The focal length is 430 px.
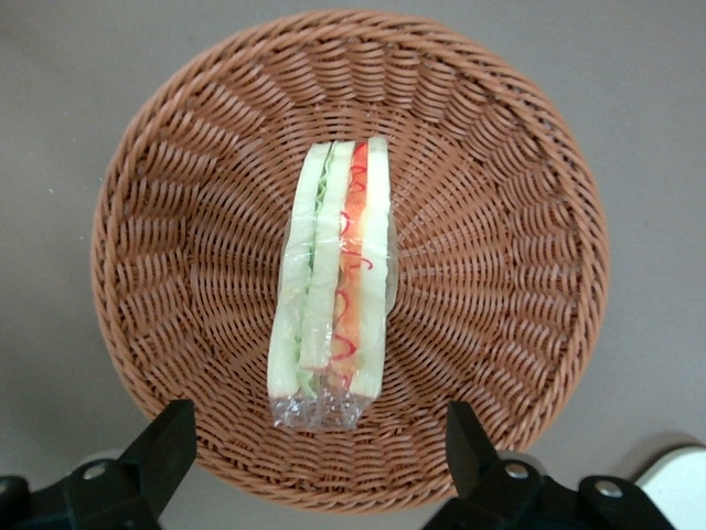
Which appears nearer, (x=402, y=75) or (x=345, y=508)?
(x=402, y=75)

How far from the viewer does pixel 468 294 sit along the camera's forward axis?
0.912 ft

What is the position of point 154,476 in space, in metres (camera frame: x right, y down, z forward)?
(-0.056, 0.057, 0.119)

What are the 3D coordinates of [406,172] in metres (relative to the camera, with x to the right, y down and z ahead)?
(0.031, -0.061, 0.265)

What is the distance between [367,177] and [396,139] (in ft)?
0.177

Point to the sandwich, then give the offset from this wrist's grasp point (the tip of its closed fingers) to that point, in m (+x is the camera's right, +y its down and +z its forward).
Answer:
(333, 282), offset (0.002, -0.047, 0.030)

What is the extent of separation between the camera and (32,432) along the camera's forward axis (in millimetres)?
328

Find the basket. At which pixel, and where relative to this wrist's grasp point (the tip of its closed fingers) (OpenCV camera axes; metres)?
[166,277], offset (-0.111, -0.048, 0.112)

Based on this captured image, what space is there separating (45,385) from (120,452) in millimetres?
75

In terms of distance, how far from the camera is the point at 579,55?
0.873 feet

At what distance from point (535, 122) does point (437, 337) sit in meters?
0.143

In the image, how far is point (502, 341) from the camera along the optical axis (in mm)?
286

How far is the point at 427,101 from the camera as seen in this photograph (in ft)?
0.808

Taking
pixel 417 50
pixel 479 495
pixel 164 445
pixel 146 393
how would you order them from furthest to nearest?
pixel 146 393 > pixel 417 50 > pixel 164 445 > pixel 479 495

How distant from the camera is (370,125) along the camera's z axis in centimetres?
26.5

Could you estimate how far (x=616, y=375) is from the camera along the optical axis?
0.309m

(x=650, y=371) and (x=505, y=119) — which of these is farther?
(x=650, y=371)

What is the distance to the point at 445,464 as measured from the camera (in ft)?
0.878

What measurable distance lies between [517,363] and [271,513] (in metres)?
0.227
